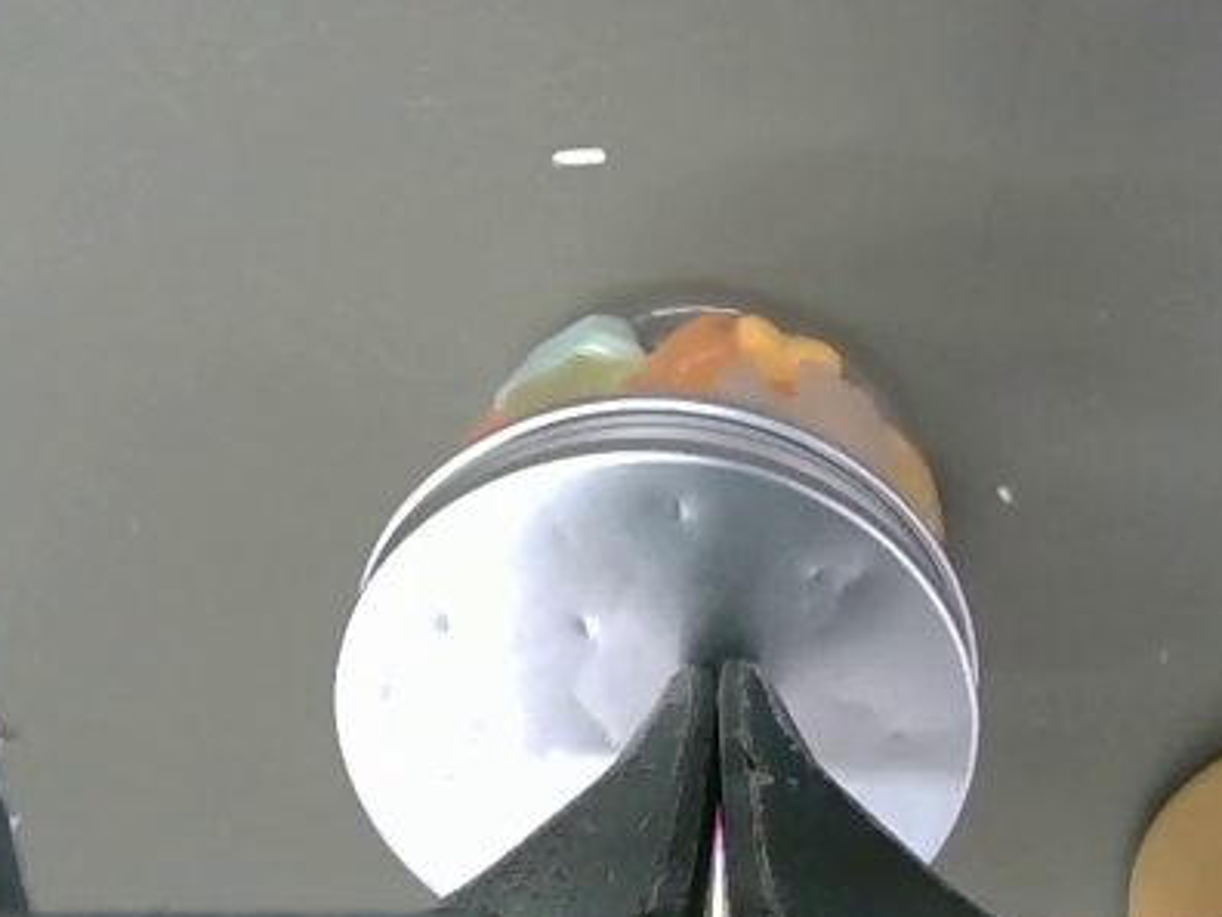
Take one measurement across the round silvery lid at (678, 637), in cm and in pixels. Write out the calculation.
True size ≈ 7.7 cm
Endpoints: (341, 661), (966, 617)
Size in pixels = √((966 − 341)² + (661 − 617)²) = 627 px
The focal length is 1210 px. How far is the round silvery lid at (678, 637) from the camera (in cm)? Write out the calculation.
Depth = focal length × true size ÷ size in pixels = 1210 × 7.7 ÷ 627 = 14.9 cm
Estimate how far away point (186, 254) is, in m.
0.197
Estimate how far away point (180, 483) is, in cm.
21.6
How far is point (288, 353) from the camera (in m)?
0.203
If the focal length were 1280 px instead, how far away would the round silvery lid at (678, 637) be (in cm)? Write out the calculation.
Depth = focal length × true size ÷ size in pixels = 1280 × 7.7 ÷ 627 = 15.7 cm
